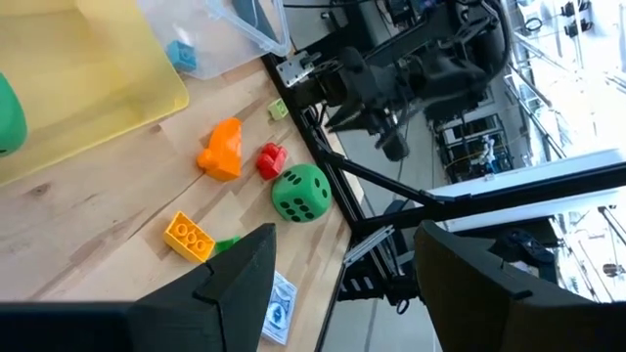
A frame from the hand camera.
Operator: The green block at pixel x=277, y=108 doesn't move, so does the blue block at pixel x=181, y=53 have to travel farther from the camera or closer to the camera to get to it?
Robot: farther
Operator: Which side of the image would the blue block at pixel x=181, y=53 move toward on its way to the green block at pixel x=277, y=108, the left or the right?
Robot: right
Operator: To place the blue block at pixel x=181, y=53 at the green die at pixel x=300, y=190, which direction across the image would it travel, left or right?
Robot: right
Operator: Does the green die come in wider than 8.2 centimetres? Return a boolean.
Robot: true
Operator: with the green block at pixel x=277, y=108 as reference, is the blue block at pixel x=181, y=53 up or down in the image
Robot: up
